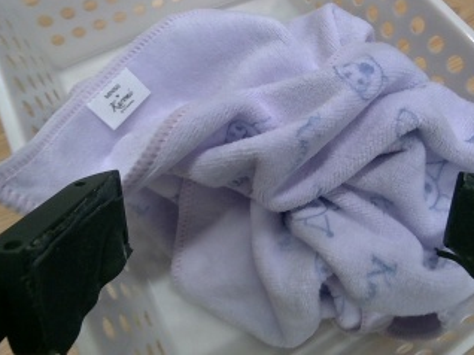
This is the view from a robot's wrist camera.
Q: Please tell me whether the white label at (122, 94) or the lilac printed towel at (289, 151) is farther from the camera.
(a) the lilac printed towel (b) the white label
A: (b)
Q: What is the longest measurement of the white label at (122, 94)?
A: 28 mm
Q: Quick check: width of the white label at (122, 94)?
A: 18 mm
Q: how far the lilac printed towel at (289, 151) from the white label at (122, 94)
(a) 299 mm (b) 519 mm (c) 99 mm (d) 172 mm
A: (c)
